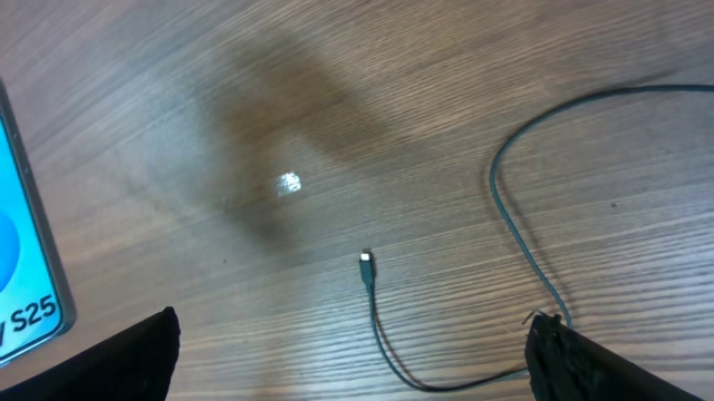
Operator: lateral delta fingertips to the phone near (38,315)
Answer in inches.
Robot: left by 5.2 inches
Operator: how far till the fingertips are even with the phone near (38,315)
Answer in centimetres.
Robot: about 4.5 centimetres
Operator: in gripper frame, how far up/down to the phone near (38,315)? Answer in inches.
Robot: down by 1.4 inches
